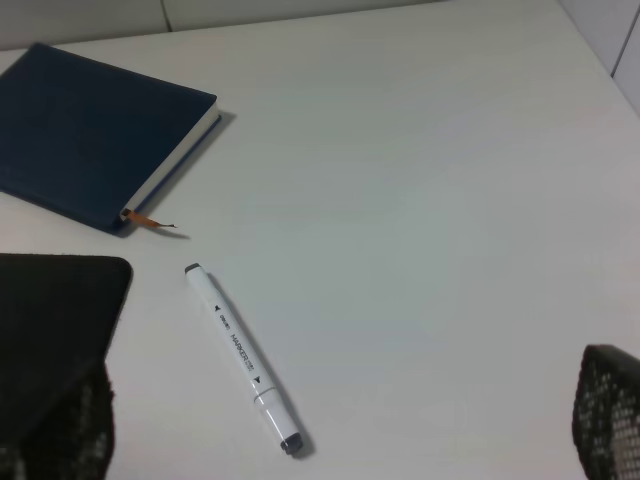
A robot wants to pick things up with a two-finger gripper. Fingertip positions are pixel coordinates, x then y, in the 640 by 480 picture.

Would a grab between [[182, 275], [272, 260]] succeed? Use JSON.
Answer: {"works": false, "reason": "off_balance"}

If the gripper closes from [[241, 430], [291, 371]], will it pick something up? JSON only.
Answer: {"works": true}

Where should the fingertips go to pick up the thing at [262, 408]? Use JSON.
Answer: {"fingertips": [[215, 366], [265, 340]]}

